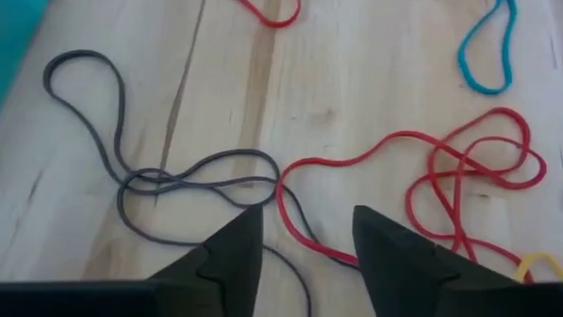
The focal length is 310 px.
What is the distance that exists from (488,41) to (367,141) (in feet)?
0.355

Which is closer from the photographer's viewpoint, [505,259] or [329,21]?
[505,259]

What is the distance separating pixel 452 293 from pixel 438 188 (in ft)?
0.363

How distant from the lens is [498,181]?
0.158 metres

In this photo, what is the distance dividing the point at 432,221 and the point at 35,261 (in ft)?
0.598

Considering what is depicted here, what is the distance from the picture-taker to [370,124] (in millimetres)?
164

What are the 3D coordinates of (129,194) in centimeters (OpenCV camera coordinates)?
(-7.1, 1.7, 14.2)

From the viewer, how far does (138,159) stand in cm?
14.7

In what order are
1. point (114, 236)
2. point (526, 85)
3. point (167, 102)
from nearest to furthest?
1. point (114, 236)
2. point (167, 102)
3. point (526, 85)

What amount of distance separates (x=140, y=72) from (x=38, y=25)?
0.203 ft

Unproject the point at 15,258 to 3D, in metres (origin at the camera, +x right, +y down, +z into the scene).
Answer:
(-0.114, 0.043, 0.129)

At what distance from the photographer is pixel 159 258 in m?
0.134

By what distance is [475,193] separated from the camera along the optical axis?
0.156 m

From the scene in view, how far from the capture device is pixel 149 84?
160 mm

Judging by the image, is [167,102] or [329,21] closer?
[167,102]

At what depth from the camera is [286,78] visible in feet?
0.551

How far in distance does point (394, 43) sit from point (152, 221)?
0.165 m

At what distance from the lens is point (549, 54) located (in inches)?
7.43

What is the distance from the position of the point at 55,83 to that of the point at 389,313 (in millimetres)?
182

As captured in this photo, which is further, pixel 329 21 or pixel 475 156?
pixel 329 21

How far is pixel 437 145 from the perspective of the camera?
16.1cm

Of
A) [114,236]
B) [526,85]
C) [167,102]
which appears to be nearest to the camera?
[114,236]

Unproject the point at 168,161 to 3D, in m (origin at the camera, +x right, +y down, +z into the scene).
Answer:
(-0.055, 0.002, 0.148)
